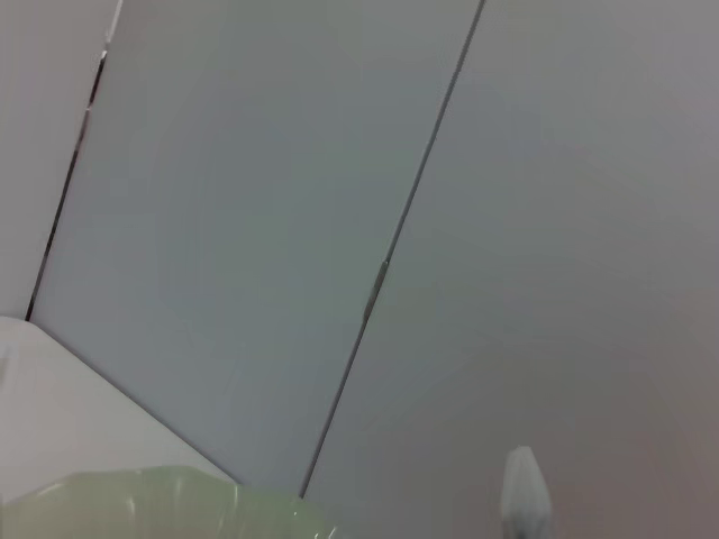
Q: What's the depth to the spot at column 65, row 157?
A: around 28 in
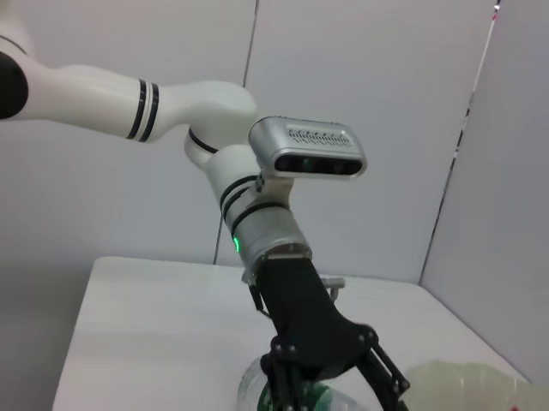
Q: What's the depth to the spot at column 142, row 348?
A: around 25 in
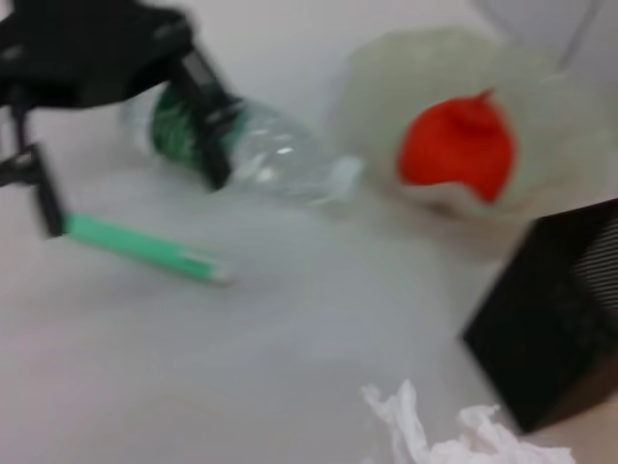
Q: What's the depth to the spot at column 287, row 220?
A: around 17 in
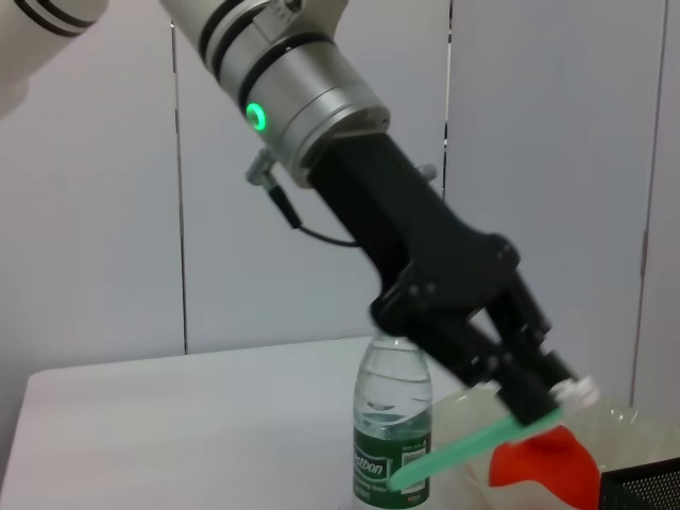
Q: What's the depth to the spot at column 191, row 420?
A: around 27 in
